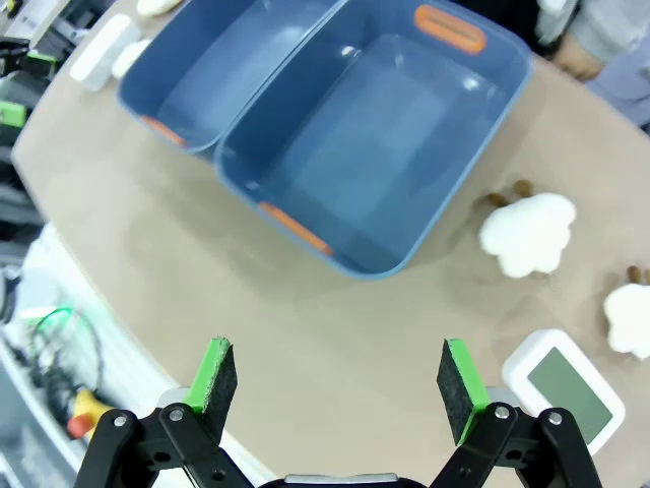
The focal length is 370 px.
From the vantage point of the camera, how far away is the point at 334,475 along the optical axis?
1.156 ft

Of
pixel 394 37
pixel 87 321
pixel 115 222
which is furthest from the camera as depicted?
pixel 87 321

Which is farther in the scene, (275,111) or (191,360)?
(191,360)

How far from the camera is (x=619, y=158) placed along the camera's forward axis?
12.55 inches

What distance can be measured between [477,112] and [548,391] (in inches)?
11.55

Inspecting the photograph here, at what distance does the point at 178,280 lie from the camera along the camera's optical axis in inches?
16.81

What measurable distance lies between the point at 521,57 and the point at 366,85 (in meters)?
0.180

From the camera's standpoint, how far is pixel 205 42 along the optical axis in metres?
0.446

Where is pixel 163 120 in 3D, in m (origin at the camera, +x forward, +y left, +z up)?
(0.455, 0.226, 0.182)

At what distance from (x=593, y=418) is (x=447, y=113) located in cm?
34.9

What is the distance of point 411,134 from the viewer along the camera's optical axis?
1.231 feet

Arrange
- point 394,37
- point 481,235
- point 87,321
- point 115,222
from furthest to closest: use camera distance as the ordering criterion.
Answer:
point 87,321 → point 115,222 → point 394,37 → point 481,235

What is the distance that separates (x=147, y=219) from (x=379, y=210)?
30.2cm

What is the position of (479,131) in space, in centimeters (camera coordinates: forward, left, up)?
(35.6, -16.5, 12.8)

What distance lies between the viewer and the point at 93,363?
633 mm

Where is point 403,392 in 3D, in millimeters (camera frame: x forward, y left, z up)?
(349, -79, -143)

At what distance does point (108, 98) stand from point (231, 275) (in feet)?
1.315

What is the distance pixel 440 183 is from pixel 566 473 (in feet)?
1.073

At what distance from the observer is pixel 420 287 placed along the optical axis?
0.358 meters

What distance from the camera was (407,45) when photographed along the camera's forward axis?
1.261ft

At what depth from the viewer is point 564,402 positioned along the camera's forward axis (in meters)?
0.267

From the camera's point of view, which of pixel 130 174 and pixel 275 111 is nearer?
pixel 275 111

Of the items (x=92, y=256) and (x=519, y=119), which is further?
(x=92, y=256)
